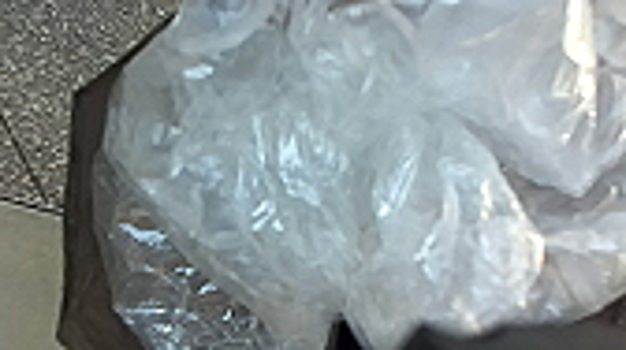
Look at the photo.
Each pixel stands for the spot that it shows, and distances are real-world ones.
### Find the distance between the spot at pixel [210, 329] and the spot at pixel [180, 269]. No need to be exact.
3 cm

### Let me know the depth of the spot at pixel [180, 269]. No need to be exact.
16 cm

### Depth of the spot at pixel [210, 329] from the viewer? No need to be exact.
16 cm

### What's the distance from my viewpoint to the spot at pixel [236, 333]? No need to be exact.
16 cm

